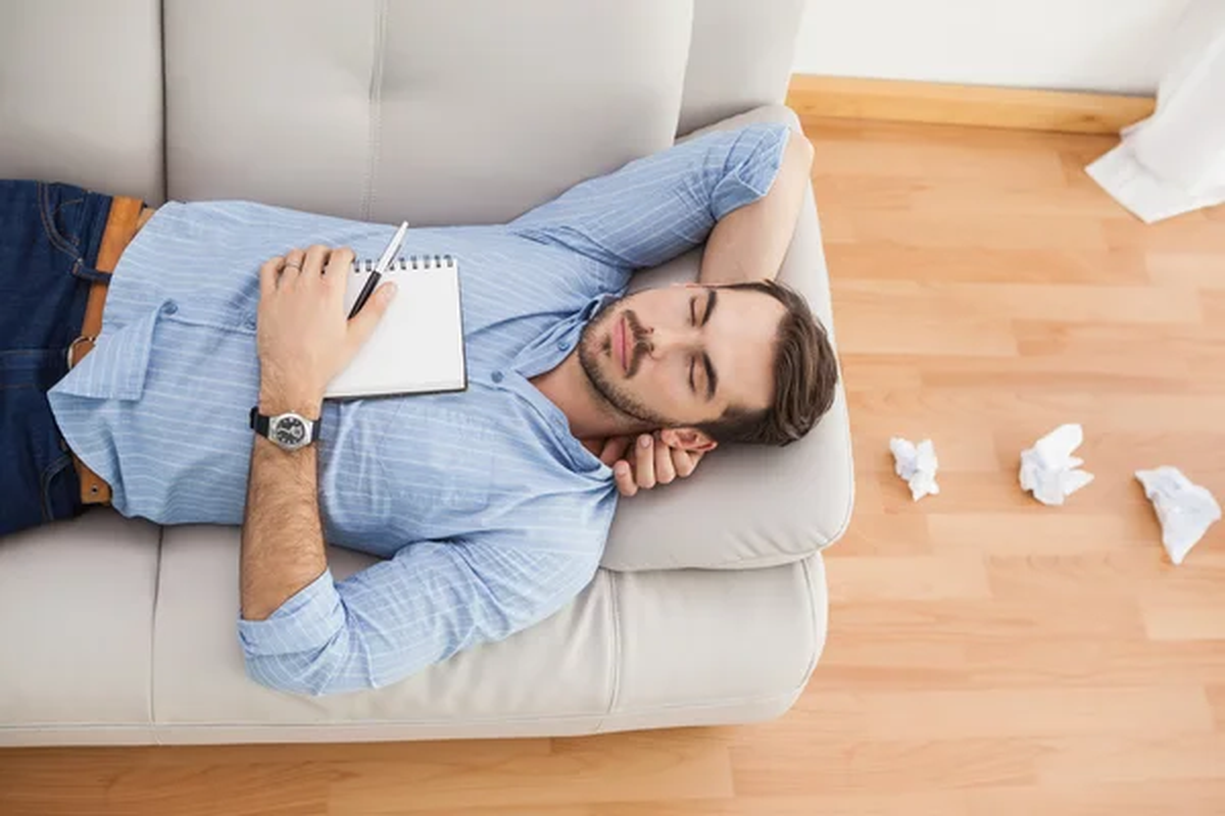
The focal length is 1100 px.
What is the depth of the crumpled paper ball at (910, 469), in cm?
221.3
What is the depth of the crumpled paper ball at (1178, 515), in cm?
224.0
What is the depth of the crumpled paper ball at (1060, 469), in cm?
223.6
